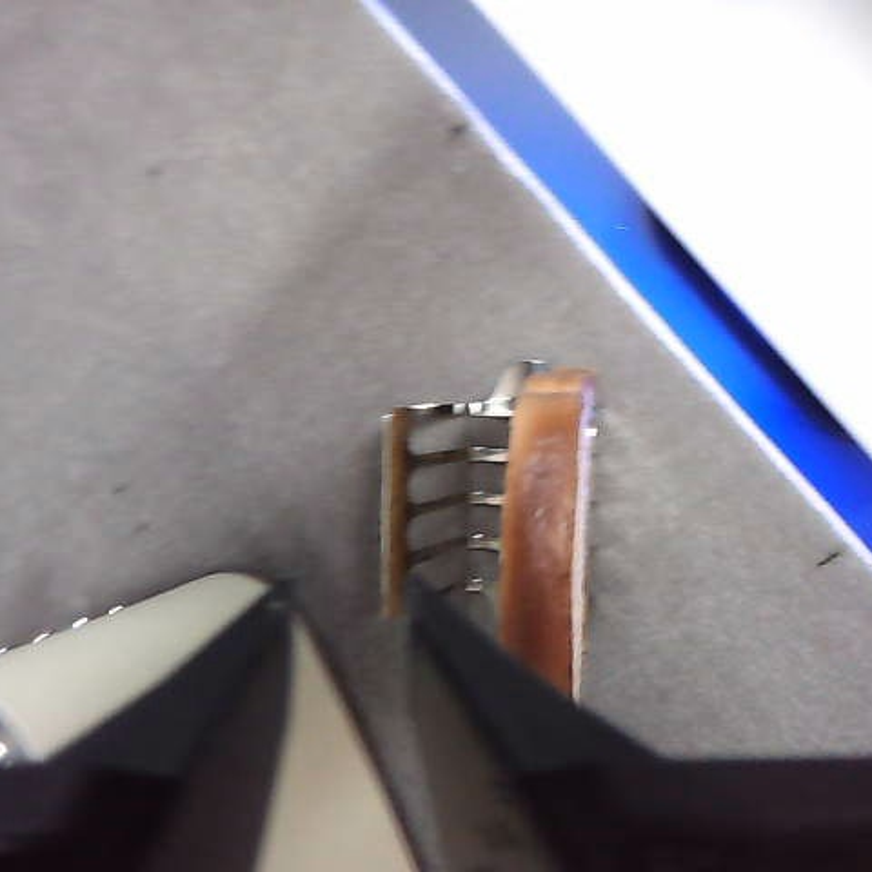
**The gripper should back off from the toaster at (99, 671); which way should it move sideways?
Options: right | left**
right

**Image-space vertical direction needed to move the toaster at (99, 671) onto the bread at (549, 527): up or down?
Options: up | down**
up

**If we want the gripper closer to the bread at (549, 527), do we nudge it right or left?
Options: right | left**
right

